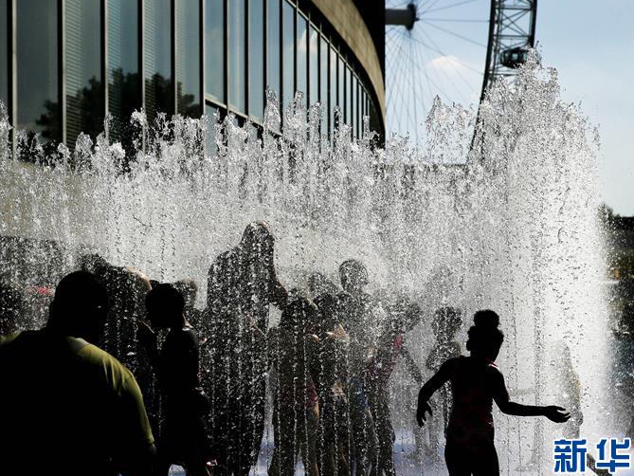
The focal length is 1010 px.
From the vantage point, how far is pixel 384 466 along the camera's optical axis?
7.07 m

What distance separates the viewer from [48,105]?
1376cm

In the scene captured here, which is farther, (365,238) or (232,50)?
(232,50)

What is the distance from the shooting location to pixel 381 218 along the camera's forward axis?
15.1 metres

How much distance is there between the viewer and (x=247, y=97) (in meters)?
20.0

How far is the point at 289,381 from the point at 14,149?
7733 mm

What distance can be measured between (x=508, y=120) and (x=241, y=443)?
5512 millimetres

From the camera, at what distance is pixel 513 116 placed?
10.5 meters

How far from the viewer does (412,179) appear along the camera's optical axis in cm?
1402

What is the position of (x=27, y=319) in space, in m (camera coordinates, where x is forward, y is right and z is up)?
(8.10, -2.34, -0.65)

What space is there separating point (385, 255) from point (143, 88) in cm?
523

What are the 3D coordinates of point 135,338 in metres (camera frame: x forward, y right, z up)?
(6.99, -1.26, -0.69)

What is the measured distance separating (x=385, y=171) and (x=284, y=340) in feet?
29.5

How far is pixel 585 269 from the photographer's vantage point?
463 inches

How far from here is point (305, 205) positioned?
16863 millimetres

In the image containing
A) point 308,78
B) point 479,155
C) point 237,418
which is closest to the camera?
point 237,418

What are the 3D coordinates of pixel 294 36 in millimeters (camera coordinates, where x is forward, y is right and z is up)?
(23455, -527, 4665)

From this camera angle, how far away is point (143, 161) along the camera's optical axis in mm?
15451

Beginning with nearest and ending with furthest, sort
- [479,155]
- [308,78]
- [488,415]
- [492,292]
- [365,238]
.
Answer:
[488,415] → [492,292] → [479,155] → [365,238] → [308,78]

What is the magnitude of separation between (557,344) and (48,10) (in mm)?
9023

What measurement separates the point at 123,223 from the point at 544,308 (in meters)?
6.70

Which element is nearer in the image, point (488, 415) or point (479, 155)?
point (488, 415)

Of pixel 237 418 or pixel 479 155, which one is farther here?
pixel 479 155
